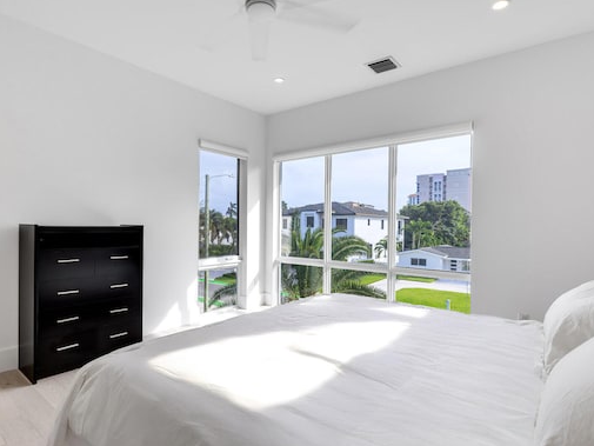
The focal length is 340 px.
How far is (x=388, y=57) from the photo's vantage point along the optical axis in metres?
3.06

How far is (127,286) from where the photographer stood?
9.46 ft

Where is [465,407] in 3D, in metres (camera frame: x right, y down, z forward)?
(0.50, 0.55, 1.04)

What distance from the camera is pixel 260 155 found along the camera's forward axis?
4.62 metres

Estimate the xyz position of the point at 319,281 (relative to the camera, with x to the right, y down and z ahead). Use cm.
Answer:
(28, 75, 433)

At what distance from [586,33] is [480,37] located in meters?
0.78

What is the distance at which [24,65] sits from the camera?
8.21 feet

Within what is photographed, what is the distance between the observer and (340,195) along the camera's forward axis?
13.7 feet

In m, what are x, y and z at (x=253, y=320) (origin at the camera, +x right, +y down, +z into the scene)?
(-0.25, 0.55, 1.89)

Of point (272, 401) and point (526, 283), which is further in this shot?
point (526, 283)

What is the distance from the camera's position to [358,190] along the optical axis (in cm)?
402

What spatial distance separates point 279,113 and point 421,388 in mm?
4034

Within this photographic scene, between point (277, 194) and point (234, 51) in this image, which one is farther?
point (277, 194)

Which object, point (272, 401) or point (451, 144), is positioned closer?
point (272, 401)

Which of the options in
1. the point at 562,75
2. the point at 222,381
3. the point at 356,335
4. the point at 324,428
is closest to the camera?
the point at 324,428

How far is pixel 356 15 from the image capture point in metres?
2.44

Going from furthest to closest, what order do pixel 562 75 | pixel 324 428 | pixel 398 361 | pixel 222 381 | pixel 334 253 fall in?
pixel 334 253 > pixel 562 75 > pixel 398 361 > pixel 222 381 > pixel 324 428

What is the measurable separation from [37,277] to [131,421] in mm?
1802

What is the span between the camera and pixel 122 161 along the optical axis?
3133mm

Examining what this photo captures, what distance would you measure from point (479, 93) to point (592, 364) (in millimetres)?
2935

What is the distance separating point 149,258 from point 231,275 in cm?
128

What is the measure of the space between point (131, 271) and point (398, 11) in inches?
116

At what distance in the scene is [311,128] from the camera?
4.28 meters
